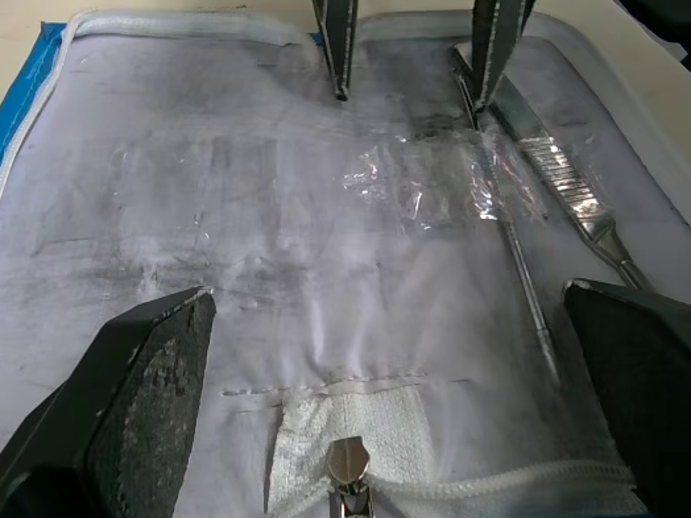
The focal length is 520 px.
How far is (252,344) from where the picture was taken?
3.88 inches

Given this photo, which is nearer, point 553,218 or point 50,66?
point 553,218

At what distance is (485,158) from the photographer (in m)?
0.13

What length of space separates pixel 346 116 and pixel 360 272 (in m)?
0.05

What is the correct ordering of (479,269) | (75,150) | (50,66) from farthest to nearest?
(50,66) > (75,150) > (479,269)

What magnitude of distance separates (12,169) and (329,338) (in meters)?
0.09

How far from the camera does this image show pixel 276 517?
78 mm

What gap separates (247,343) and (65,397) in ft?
0.13

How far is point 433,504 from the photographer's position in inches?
3.08

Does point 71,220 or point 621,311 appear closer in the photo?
point 621,311

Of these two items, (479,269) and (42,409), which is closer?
(42,409)

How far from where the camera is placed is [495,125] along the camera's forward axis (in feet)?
0.46

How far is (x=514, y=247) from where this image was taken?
0.11 meters

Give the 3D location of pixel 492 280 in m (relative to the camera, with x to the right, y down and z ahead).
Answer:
(0.030, 0.004, 0.107)

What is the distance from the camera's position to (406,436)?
0.09 m

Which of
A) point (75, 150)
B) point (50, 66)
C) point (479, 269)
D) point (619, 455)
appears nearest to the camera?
point (619, 455)

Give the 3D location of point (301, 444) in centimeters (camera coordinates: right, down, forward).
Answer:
(-0.7, 3.1, 8.6)

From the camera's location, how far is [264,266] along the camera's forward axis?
0.11m

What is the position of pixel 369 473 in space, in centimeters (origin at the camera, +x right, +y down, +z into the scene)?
(0.4, 3.4, 8.2)

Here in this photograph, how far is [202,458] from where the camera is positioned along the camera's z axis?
85mm

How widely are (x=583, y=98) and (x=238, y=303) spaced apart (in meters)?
0.11

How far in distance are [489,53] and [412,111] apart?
2.5cm

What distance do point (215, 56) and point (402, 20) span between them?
6.1cm
